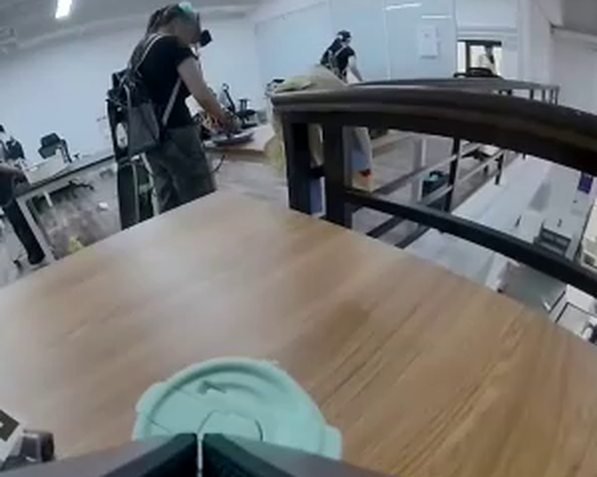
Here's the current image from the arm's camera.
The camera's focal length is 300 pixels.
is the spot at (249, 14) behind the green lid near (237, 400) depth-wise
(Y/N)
Y.
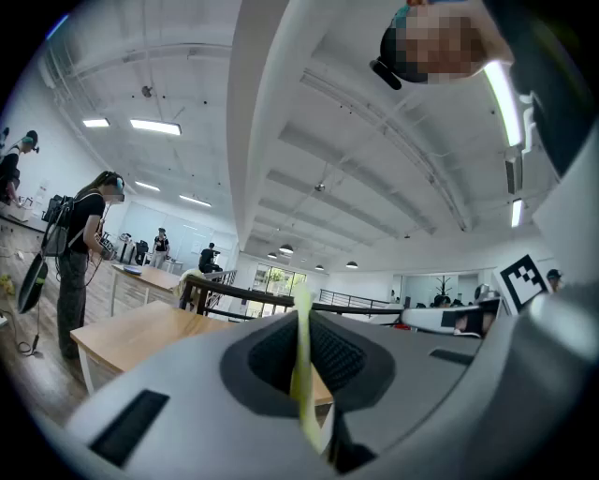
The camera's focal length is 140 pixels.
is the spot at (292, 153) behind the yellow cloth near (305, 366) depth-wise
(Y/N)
Y.
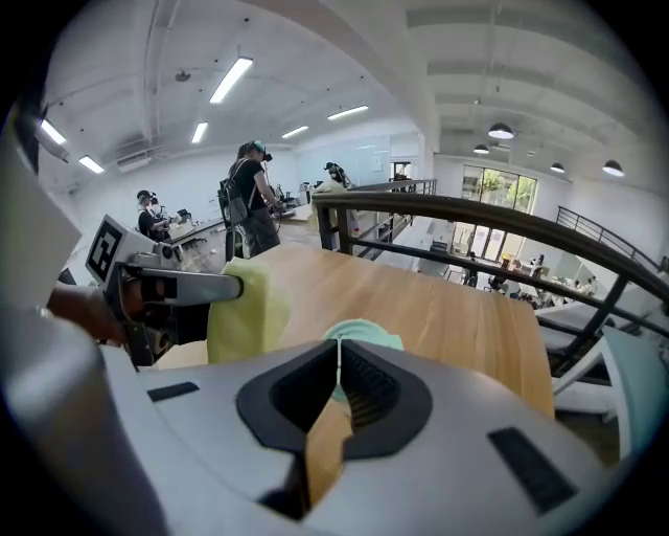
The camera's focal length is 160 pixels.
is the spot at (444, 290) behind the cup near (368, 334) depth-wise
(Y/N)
Y.
